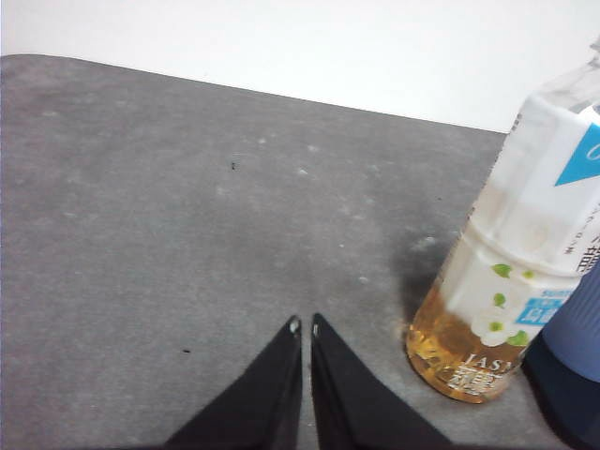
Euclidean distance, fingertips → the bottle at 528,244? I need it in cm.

12.7 cm.

